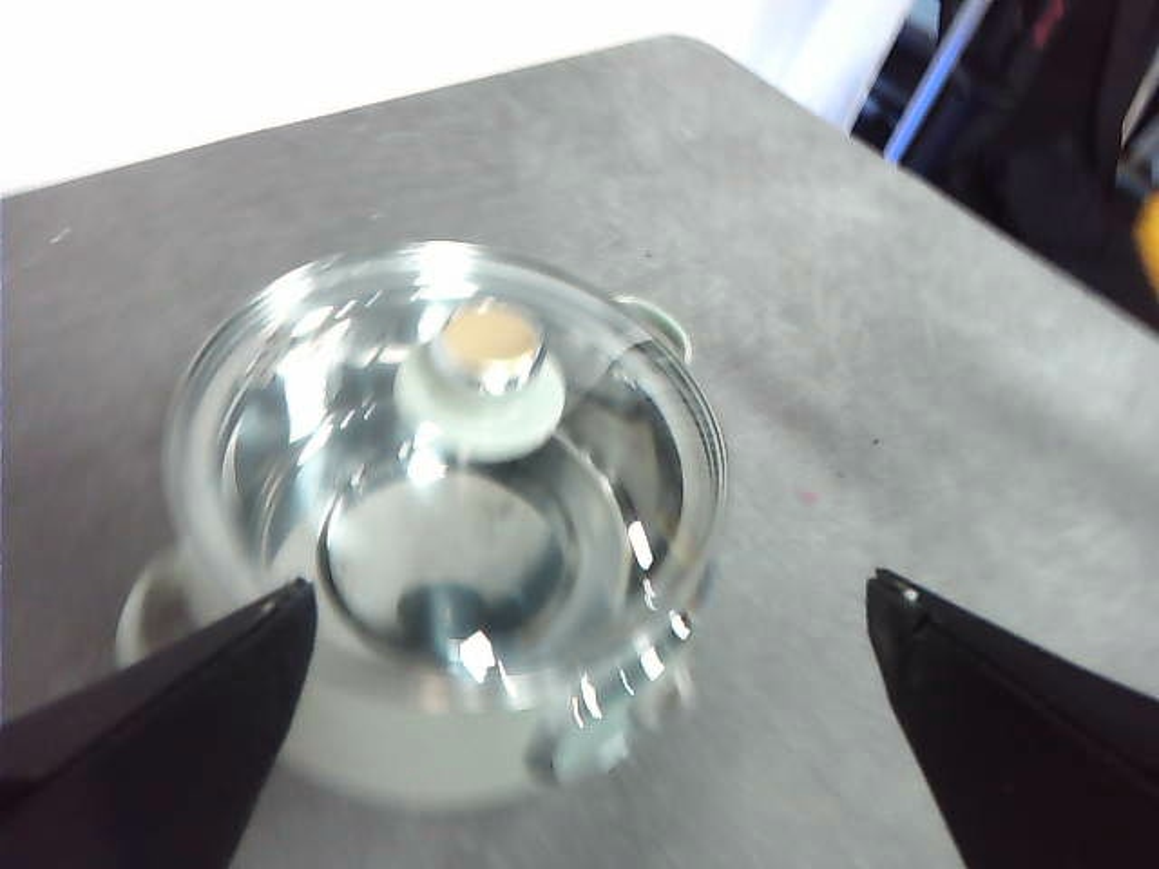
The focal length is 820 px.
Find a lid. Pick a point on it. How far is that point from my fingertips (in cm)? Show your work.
Where the fingertips would meet: at (592, 601), depth ≈ 13.3 cm
Lid: at (431, 429), depth ≈ 32.8 cm
Ahead = object depth - fingertip depth = 32.8 - 13.3 = 19.5 cm
Right of the fingertips ≈ -6.4 cm
Down from the fingertips ≈ -2.9 cm
Total distance = sqrt(ahead^2 + right^2 + down^2) = sqrt(19.5^2 + (-6.4)^2 + (-2.9)^2) = 20.7 cm
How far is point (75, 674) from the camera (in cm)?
40.2
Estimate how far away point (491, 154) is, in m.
0.760
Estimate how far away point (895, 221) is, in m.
0.830
